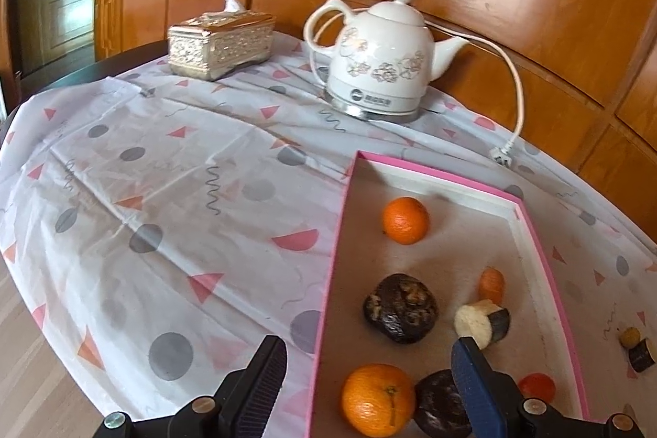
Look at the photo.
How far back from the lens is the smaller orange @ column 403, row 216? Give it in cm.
25 cm
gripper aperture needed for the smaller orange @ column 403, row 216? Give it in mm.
37 mm
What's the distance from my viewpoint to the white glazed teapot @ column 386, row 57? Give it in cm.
36 cm
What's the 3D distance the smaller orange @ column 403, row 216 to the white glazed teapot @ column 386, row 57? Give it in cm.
25 cm
